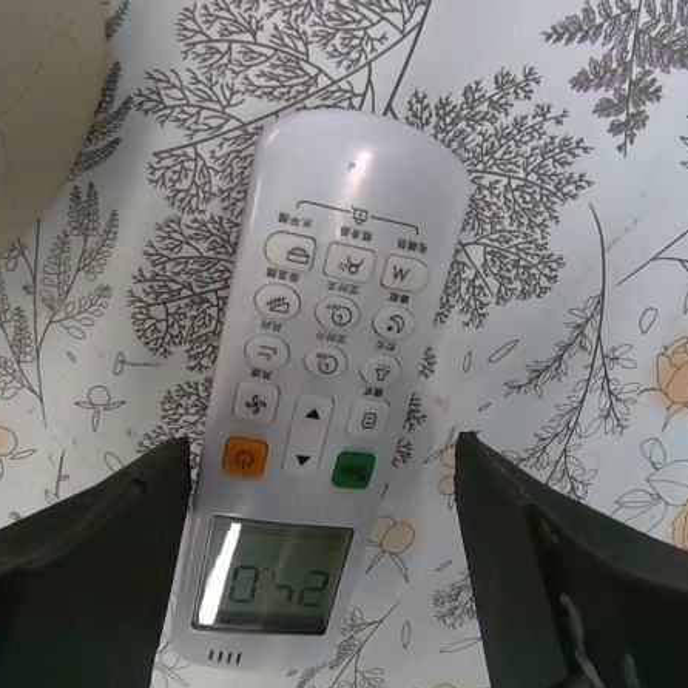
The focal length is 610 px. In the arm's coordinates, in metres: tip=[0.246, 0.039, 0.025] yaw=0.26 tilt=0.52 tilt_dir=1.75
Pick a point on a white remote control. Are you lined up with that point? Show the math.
White remote control: at (357, 199)
Where the gripper would land: (323, 454)
Error right in the picture ≈ 0.008 m
Error up in the picture ≈ 0.061 m
Picture right, in the arm's axes = (cos(yaw), sin(yaw)) = (cos(0.26), sin(0.26)) = (0.966, 0.257)
Picture up, in the arm's axes = (-sin(yaw), cos(yaw)) = (-0.257, 0.966)
Move = error right × picture right + error up × picture up = 0.008 × (0.966, 0.257) + 0.061 × (-0.257, 0.966) = (-0.008, 0.061) m
Target = tip + move = (0.246, 0.039) + (-0.008, 0.061) = (0.238, 0.100) m
Distance to move = √((-0.008)² + 0.061²) = 0.062 m
Lined up (within 0.02 m)? 0.062 ≥ 0.02, so no
